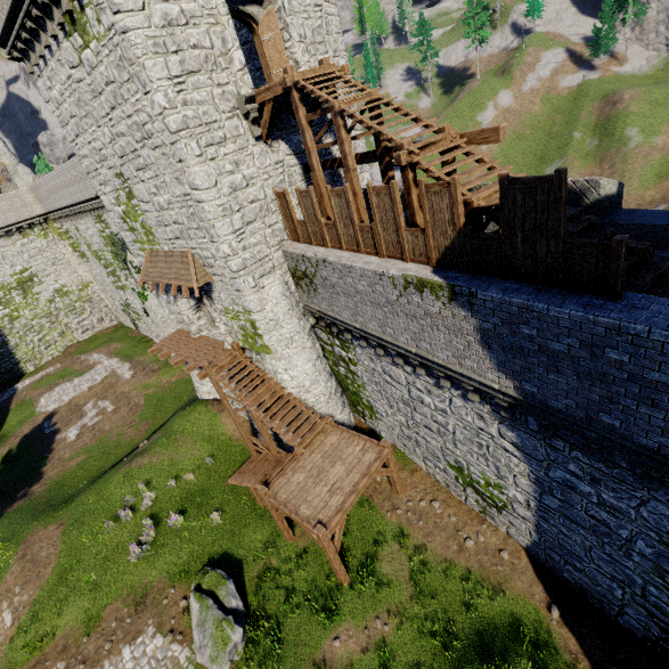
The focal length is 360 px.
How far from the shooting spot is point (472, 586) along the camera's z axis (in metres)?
12.5

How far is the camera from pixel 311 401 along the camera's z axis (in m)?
16.7

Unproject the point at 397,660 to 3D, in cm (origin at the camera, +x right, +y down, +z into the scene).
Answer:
(190, 994, 1143)

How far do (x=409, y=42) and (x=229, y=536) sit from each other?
9648cm

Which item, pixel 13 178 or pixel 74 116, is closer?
pixel 74 116

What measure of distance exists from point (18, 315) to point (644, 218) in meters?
47.4

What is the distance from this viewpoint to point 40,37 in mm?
13072

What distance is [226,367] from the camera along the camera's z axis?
16751 millimetres

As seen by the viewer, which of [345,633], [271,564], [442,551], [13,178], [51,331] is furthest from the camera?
[13,178]

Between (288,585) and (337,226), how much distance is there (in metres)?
13.4

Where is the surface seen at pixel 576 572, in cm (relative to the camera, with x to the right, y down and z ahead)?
(706, 695, 1096)

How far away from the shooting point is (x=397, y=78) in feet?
250

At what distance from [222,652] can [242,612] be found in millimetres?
1251

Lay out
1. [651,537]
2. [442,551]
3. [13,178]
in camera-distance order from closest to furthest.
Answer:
[651,537]
[442,551]
[13,178]

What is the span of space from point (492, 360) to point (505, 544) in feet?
27.1

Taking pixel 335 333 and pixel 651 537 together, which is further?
pixel 335 333

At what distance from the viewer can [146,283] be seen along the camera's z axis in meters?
28.7

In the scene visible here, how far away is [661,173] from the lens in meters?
44.5

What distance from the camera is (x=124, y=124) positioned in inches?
513

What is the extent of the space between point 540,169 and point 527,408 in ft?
192

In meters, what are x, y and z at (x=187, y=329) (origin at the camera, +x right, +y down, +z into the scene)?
(-8.46, -0.30, 20.81)

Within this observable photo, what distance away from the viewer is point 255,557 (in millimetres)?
15149
